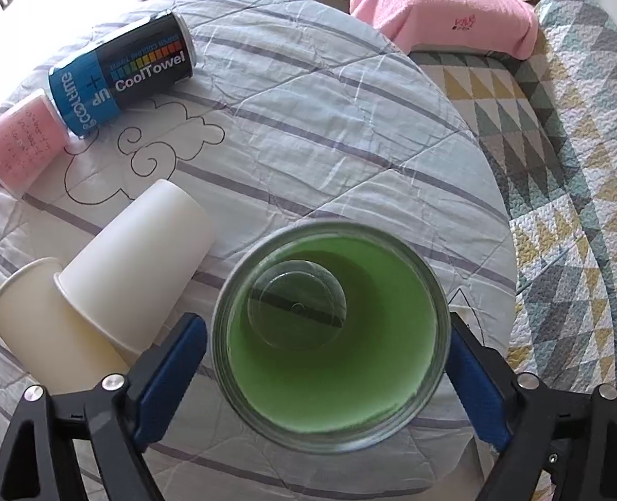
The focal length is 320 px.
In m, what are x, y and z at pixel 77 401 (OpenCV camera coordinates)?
(-0.063, 0.042, 0.062)

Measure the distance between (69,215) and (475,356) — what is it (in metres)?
0.261

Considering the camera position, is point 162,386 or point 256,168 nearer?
point 162,386

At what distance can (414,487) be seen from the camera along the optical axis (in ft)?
0.639

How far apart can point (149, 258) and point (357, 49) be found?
10.13 inches

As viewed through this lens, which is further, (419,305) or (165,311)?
(165,311)

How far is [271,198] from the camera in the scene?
0.718 ft

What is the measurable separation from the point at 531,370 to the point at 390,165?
2.259 feet

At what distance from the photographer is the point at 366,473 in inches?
7.47

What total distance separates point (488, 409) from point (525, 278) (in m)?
0.725

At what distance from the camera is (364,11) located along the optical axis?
2.066ft

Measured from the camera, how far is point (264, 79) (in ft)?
0.768

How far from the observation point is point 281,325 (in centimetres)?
20.3

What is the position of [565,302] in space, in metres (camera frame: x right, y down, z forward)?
(0.693, 0.157, 0.642)

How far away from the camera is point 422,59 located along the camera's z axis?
0.686 metres

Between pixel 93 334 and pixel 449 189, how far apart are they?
0.916 ft

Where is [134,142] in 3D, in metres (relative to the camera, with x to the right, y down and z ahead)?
(-0.135, -0.080, 0.208)

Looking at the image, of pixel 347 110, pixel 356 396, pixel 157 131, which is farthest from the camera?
pixel 347 110

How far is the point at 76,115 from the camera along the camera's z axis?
0.166 metres

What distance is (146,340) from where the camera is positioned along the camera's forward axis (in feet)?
0.495

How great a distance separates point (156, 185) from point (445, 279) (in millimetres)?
211

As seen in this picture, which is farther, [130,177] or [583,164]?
[583,164]

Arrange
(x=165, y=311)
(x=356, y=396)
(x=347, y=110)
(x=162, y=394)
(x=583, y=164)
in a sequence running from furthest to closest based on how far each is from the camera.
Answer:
(x=583, y=164)
(x=347, y=110)
(x=165, y=311)
(x=356, y=396)
(x=162, y=394)
